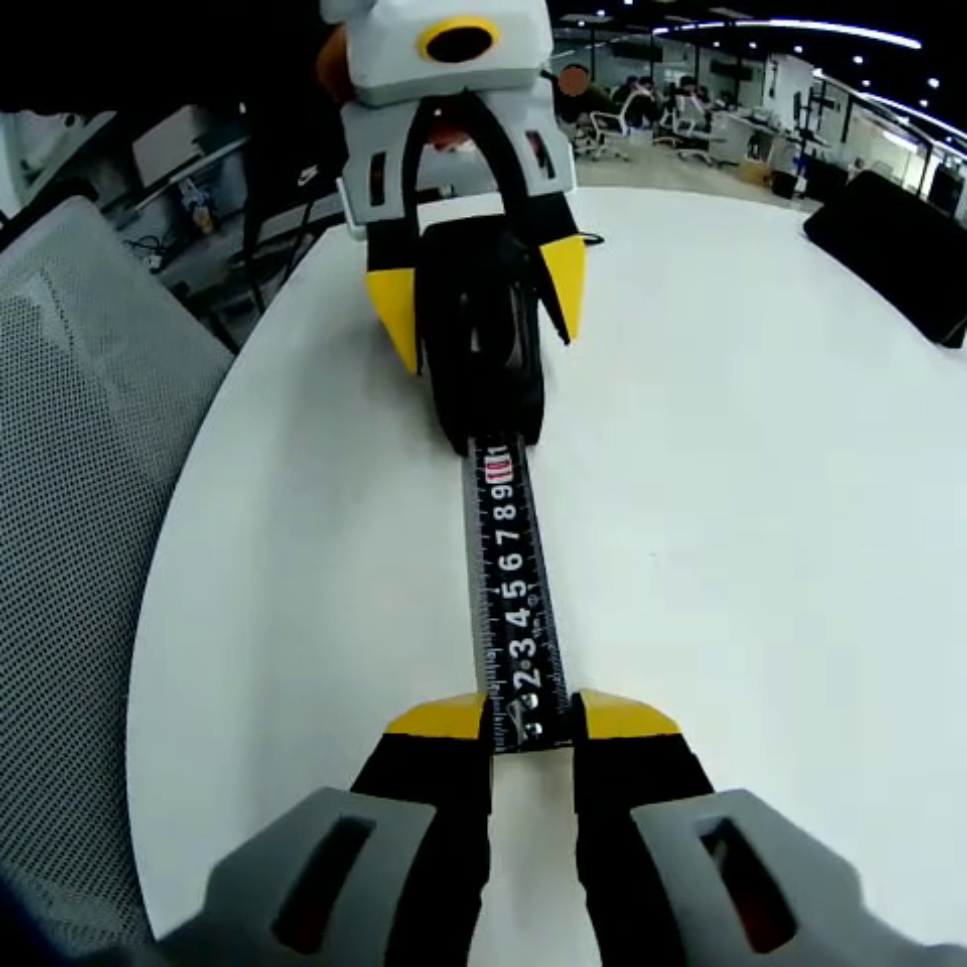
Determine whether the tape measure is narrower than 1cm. nope
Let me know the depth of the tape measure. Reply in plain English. Roughly 11.7cm.
